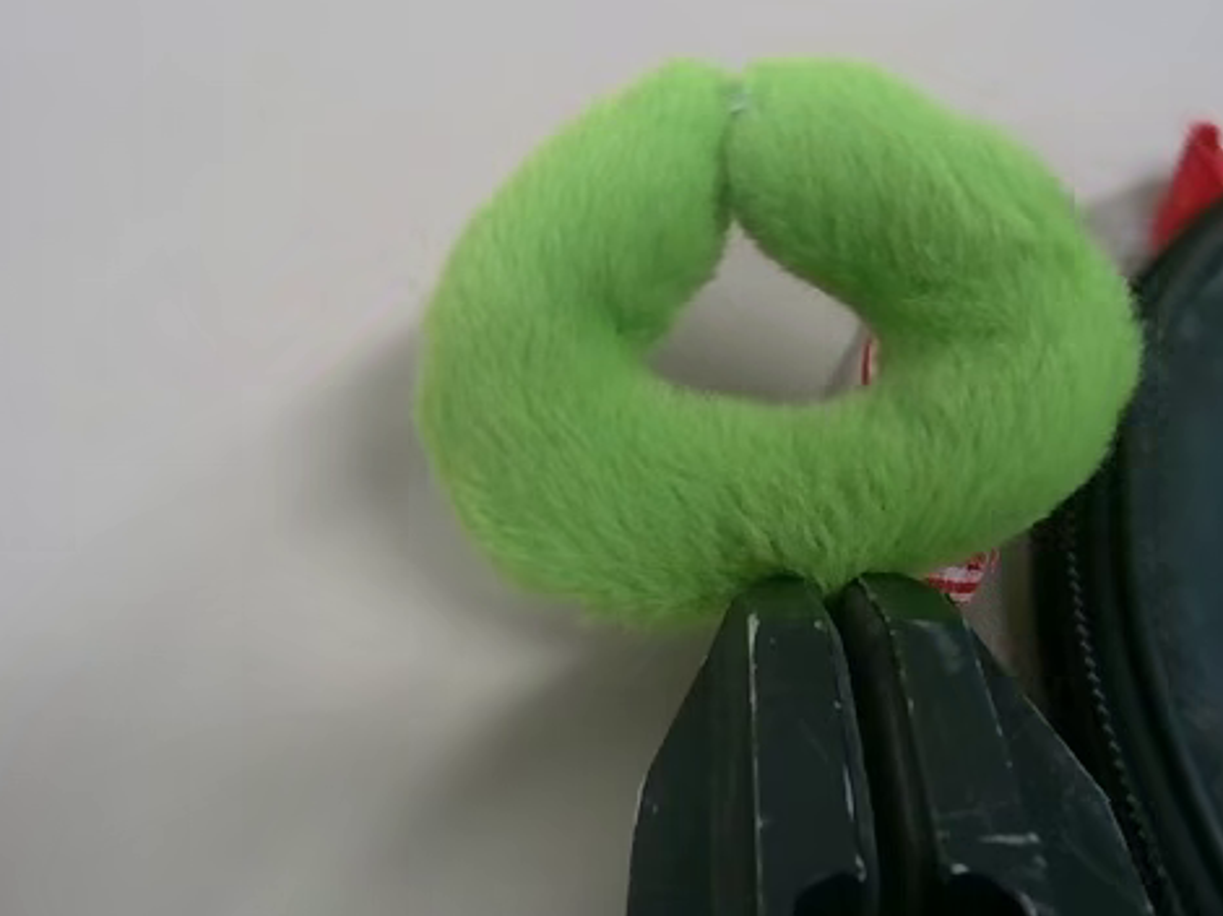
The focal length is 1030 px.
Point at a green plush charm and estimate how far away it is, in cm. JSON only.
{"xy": [633, 495], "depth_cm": 9.3}
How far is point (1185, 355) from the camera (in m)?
0.130
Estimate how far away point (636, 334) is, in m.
0.103
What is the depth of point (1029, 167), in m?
0.100
